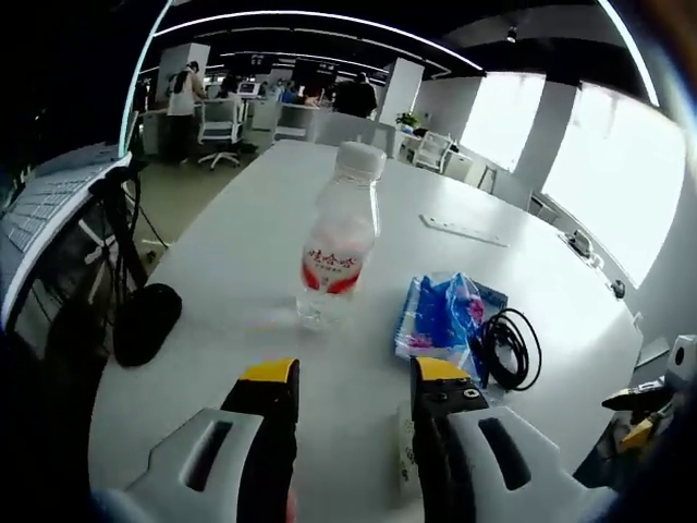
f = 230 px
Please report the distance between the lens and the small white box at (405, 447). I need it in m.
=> 0.121 m
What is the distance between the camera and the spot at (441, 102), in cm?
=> 450.2 cm
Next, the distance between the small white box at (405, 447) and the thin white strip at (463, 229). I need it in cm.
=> 52.8 cm
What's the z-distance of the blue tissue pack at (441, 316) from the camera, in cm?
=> 22.6 cm
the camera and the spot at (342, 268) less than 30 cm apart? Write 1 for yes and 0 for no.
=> 1
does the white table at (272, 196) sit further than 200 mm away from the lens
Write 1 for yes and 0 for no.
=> 1
